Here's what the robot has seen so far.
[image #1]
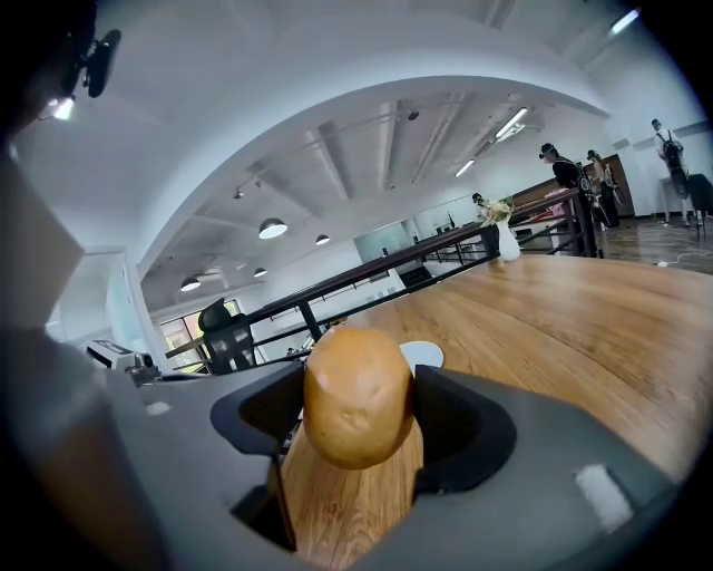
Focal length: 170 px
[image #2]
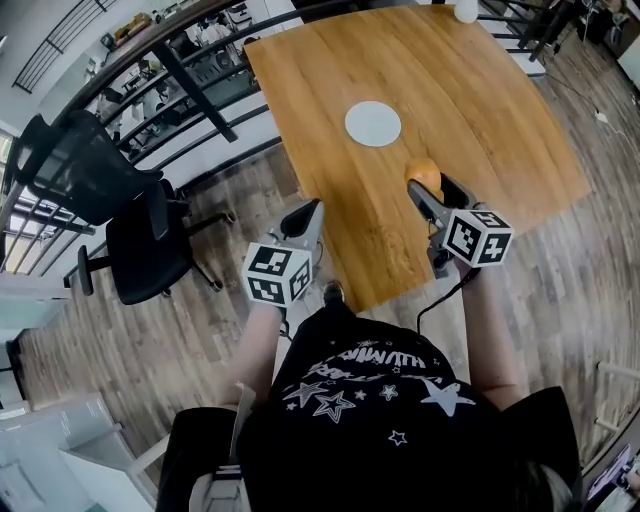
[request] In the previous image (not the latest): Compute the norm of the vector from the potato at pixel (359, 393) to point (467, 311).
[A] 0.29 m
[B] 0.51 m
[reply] [B]
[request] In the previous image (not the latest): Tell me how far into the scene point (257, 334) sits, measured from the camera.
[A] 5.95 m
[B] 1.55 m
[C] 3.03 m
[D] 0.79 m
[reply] [A]
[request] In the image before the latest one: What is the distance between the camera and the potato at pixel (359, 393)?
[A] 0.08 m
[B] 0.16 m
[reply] [A]
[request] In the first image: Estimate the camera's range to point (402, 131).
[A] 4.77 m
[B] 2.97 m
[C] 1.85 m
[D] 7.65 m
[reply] [B]
